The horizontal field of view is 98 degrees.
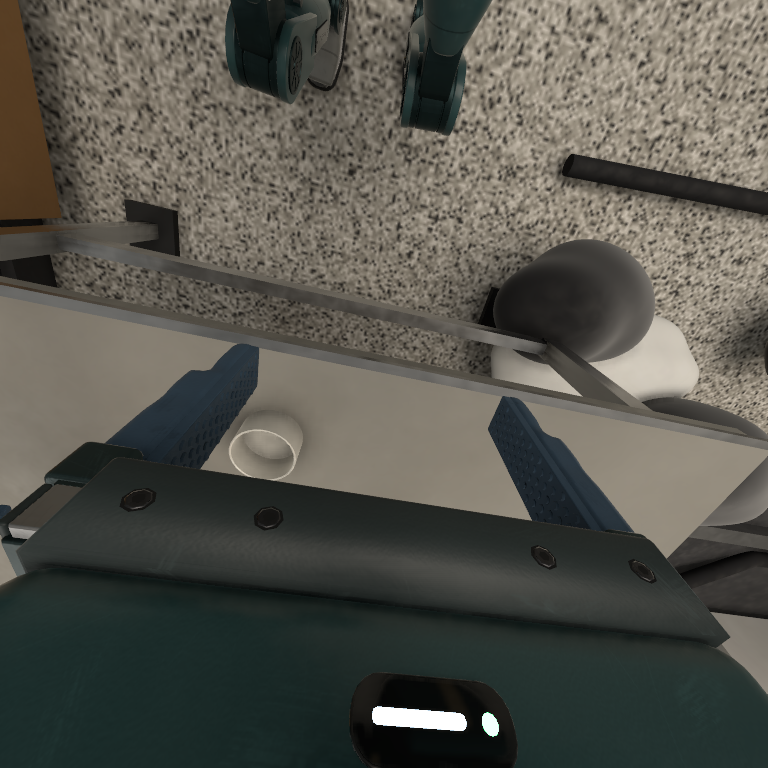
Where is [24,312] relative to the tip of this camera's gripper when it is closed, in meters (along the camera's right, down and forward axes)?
(-0.368, -0.077, 0.187)

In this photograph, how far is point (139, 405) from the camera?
39.3cm

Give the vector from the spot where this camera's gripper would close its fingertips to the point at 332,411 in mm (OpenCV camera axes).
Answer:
(-61, 30, 248)

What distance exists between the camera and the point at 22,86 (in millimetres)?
776

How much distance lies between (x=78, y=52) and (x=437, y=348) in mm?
1315

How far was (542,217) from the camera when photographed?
1067 millimetres

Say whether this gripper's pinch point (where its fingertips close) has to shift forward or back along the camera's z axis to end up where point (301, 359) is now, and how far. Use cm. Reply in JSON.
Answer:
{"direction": "forward", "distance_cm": 21.5}

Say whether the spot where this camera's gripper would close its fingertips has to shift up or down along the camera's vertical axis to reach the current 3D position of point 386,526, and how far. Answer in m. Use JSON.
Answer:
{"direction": "down", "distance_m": 0.023}

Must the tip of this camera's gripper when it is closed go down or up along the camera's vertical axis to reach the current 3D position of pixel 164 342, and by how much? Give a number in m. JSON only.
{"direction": "up", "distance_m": 0.048}

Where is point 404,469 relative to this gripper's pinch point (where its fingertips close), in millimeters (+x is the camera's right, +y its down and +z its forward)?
(29, 112, 292)

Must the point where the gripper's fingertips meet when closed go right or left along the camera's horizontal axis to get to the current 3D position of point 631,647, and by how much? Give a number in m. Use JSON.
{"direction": "right", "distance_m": 0.039}

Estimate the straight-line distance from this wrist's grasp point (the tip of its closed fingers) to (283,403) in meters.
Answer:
0.270

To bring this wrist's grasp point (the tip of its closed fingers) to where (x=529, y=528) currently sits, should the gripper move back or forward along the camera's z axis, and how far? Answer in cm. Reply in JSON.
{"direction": "back", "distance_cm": 8.6}

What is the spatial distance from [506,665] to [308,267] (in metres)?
1.203

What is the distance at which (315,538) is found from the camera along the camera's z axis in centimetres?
5.4

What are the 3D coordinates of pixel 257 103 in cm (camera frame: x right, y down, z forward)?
(-35.4, -78.4, 92.4)

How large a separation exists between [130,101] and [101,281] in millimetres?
558

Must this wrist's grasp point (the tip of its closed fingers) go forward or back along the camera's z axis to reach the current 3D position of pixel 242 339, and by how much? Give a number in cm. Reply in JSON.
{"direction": "forward", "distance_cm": 20.2}

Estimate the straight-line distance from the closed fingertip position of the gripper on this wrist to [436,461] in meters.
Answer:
0.311

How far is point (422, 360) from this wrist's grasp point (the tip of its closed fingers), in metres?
1.160
